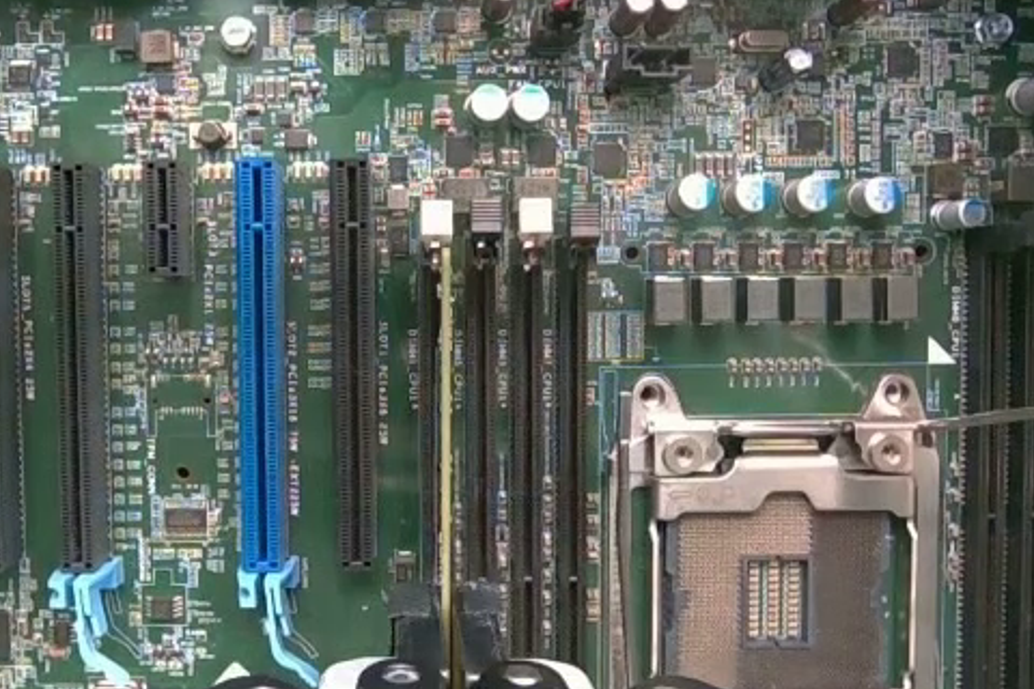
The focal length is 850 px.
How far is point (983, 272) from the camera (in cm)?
18.9
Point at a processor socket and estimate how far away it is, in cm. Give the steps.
Location: (783, 573)
Opposite edges: (652, 571), (941, 569)
Size in the image = √((941 − 652)² + (571 − 569)²) = 289 px
Physical size ≈ 6.8 cm
Depth = focal length × physical size / size in the image = 850 × 6.8 / 289 = 20.0 cm
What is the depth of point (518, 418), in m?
0.19
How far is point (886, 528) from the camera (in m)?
0.19
